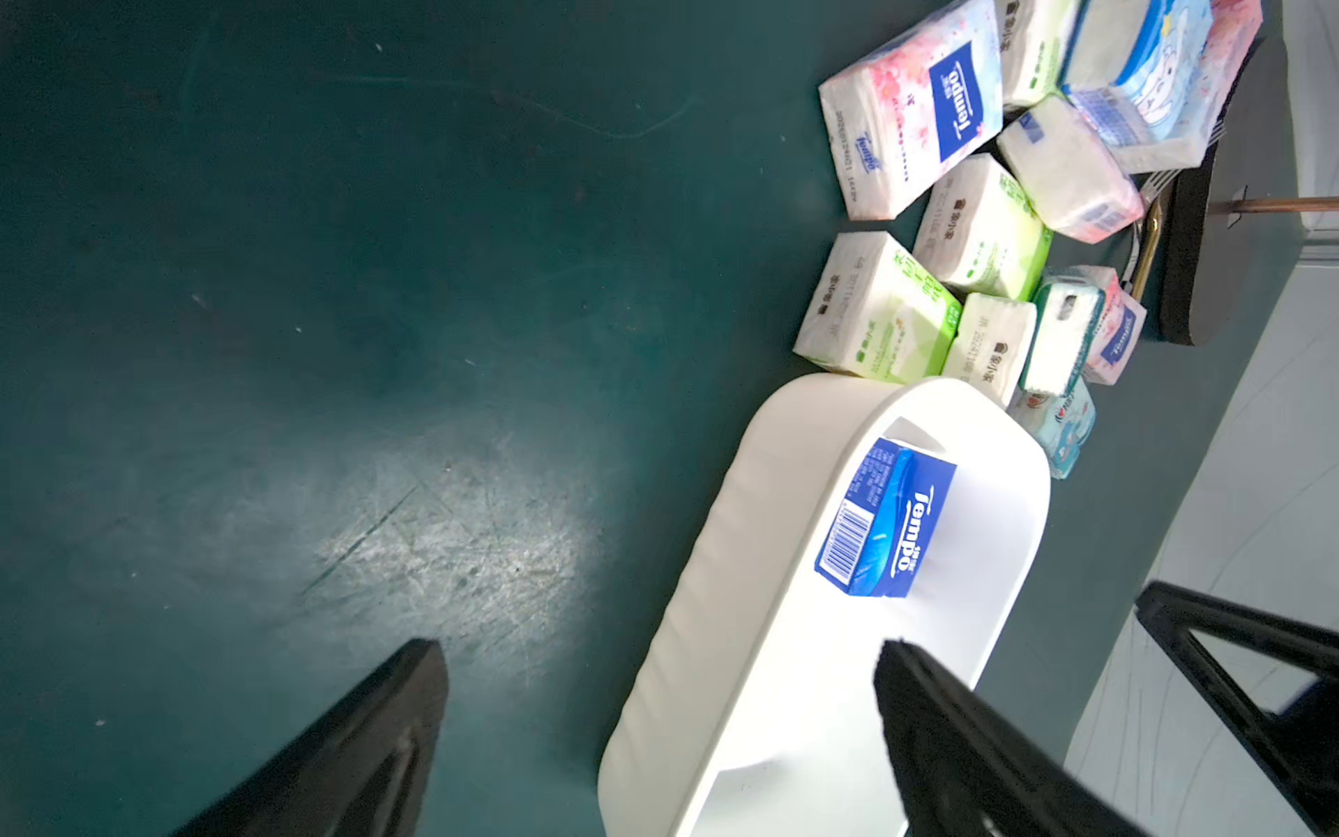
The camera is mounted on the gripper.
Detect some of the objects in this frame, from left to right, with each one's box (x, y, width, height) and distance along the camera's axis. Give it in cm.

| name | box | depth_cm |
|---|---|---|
| white plastic basket | [598, 374, 452, 463] | 17.3 |
| green and white tissue pack | [794, 231, 168, 152] | 18.7 |
| blue tissue pack | [815, 439, 141, 159] | 21.6 |
| pink tissue pack | [819, 0, 184, 220] | 17.2 |
| green and white tissue pack | [913, 154, 140, 145] | 20.9 |
| green and white tissue pack | [942, 293, 95, 114] | 20.9 |
| green and white tissue pack | [997, 0, 84, 110] | 19.6 |
| blue tissue pack | [1007, 379, 89, 100] | 28.7 |
| blue tissue pack | [1061, 0, 152, 148] | 20.6 |
| pink tissue pack | [1066, 266, 81, 119] | 29.1 |

